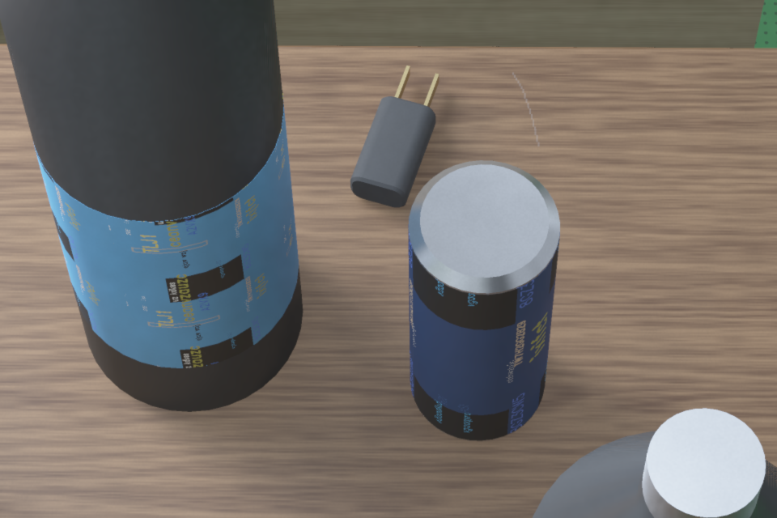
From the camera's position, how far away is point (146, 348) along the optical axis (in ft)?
3.065

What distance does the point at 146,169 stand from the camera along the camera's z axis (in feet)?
2.668

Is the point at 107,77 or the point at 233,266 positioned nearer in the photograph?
the point at 107,77

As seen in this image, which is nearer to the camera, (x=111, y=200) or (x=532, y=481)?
(x=111, y=200)

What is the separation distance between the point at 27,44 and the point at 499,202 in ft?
0.601

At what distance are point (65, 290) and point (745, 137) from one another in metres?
0.288

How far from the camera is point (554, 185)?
1.027 metres

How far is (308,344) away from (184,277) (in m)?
0.123

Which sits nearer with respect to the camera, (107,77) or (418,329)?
(107,77)

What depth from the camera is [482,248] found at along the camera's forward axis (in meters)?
0.862

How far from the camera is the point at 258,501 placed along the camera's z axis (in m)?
0.963

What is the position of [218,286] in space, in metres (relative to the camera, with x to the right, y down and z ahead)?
(-0.061, 0.010, 0.895)

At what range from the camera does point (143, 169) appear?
0.813 metres

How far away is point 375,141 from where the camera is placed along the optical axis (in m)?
1.019

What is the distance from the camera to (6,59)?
105.9cm

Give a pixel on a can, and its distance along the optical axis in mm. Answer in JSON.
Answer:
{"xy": [481, 298], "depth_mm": 861}

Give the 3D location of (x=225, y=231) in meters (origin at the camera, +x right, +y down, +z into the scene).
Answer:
(-0.057, -0.009, 0.864)

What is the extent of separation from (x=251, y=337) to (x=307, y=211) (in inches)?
3.74
